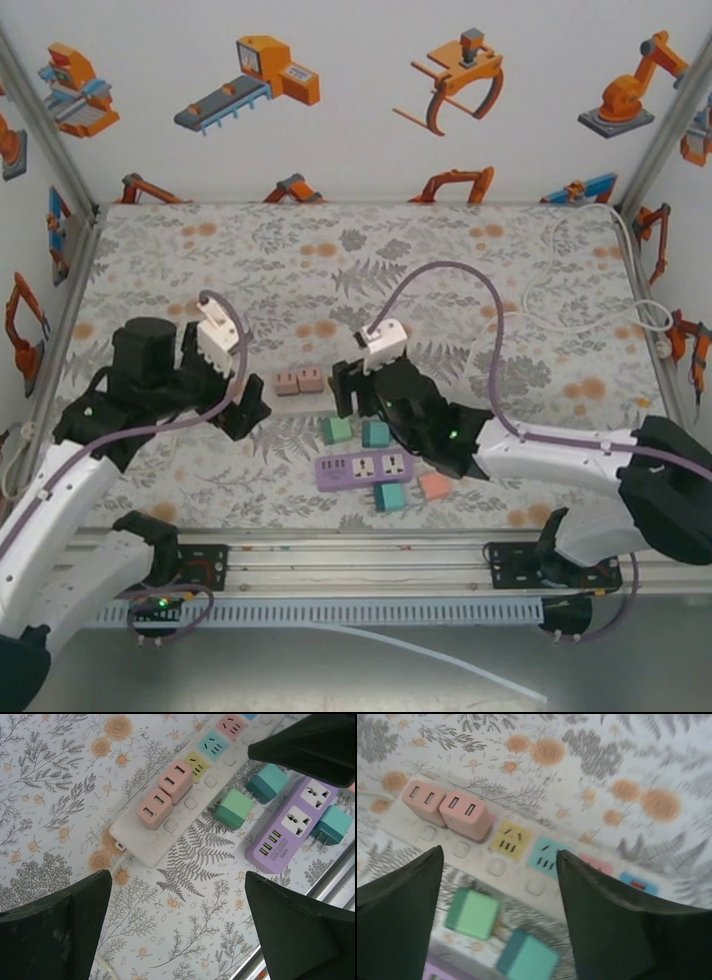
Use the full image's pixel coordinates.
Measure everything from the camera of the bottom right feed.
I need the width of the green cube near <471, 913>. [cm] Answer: approx. 4.6 cm
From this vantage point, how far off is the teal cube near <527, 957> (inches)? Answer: approx. 9.0 in
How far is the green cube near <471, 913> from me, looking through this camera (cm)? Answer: approx. 24.7 cm
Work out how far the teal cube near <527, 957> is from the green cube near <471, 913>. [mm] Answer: approx. 63 mm
